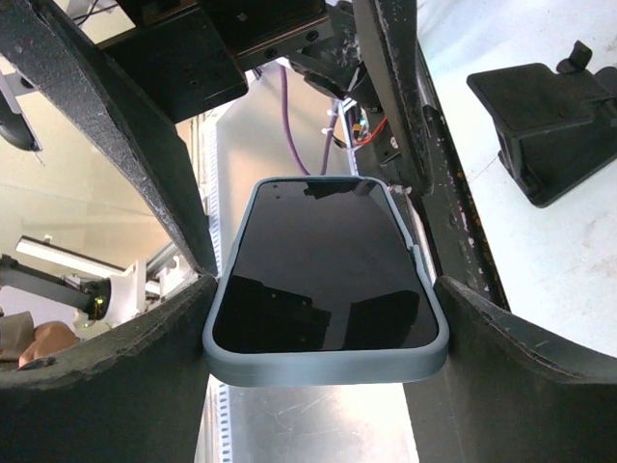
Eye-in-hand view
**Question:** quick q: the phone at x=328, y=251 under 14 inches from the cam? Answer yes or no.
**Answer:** Yes.

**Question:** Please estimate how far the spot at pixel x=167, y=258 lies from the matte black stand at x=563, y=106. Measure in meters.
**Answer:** Approximately 0.826 meters.

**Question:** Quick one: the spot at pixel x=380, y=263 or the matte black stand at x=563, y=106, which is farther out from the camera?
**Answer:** The matte black stand at x=563, y=106.

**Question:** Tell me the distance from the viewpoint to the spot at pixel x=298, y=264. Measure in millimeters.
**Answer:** Approximately 150 millimeters.

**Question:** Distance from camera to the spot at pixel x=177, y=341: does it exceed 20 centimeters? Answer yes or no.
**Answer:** No.

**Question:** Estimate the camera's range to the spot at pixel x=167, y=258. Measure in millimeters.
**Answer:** Approximately 928 millimeters.

